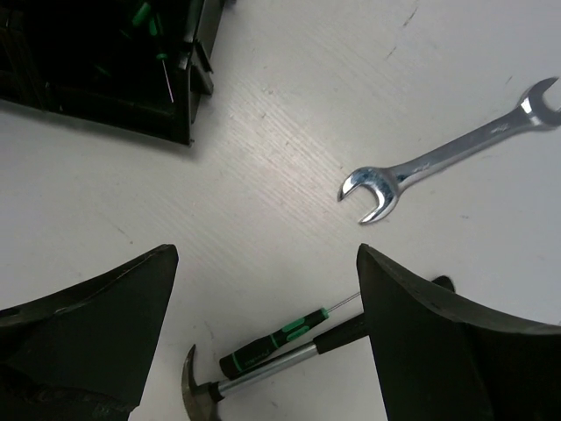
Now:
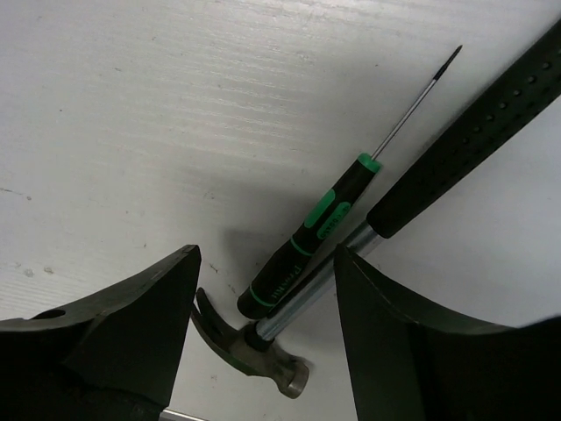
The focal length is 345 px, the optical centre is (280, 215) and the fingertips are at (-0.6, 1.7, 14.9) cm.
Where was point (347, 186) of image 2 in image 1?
[312, 319]
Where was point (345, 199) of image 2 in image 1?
[308, 325]
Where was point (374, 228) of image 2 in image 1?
[316, 346]
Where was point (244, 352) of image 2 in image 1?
[203, 398]
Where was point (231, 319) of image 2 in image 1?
[199, 376]
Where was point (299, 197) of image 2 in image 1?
[283, 314]
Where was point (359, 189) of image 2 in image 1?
[316, 323]
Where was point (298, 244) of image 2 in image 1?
[274, 338]
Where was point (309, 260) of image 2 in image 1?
[276, 349]
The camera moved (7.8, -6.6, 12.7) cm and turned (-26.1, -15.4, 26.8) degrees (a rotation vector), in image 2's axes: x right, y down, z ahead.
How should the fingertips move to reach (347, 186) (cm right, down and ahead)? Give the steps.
Match in image 1: (312, 319)
Lens distortion: small
Without the rotation = (312, 319) rotated by (26.1, 15.4, -26.8) degrees = (416, 115)
Shift in y = 115 - 186 = -71 px
Pixels from centre = 115 - 215 = -100 px
Depth = (focal length * move down - pixels from centre * move ahead) / shift = (345 * (-6.6) - (-100) * 12.7) / (-71) = (-2277 - (-1270)) / (-71) = -1007 / (-71) = 14.2 cm
Right of the camera = (x - centre x) * depth / focal length = (347 - 280) * 14.2 / 345 = 2.8 cm
Down from the camera = (y - centre y) * depth / focal length = (186 - 215) * 14.2 / 345 = -1.2 cm
From the fingertips = (right, down, depth) - fingertips = (2.8, -1.2, 14.2) - (-0.6, 1.7, 14.9) = (3.4, -2.9, -0.7) cm
Would closing now pinch that exact spot? no
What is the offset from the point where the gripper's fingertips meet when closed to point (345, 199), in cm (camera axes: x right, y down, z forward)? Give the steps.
Match in image 1: (308, 325)
Lens distortion: small
Without the rotation = (308, 325) rotated by (26.1, 15.4, -26.8) degrees = (414, 122)
Shift in y = 122 - 199 = -77 px
Pixels from centre = 122 - 215 = -93 px
Depth = (focal length * move down - pixels from centre * move ahead) / shift = (345 * (-6.6) - (-93) * 12.7) / (-77) = (-2277 - (-1181.1)) / (-77) = -1095.9 / (-77) = 14.2 cm
Right of the camera = (x - centre x) * depth / focal length = (345 - 280) * 14.2 / 345 = 2.7 cm
Down from the camera = (y - centre y) * depth / focal length = (199 - 215) * 14.2 / 345 = -0.7 cm
From the fingertips = (right, down, depth) - fingertips = (2.7, -0.7, 14.2) - (-0.6, 1.7, 14.9) = (3.3, -2.4, -0.7) cm
Would closing now pinch that exact spot? no
